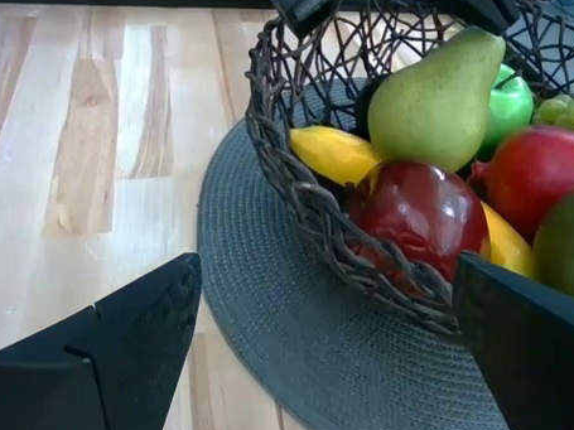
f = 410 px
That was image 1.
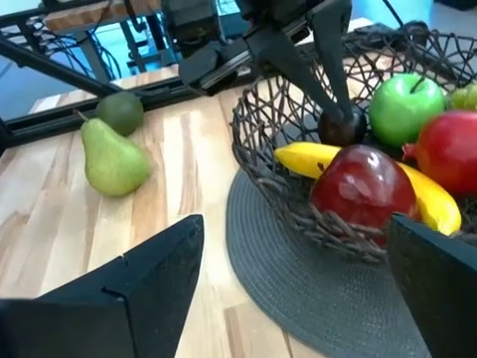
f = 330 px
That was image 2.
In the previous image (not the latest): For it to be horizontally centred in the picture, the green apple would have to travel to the left.
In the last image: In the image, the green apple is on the right.
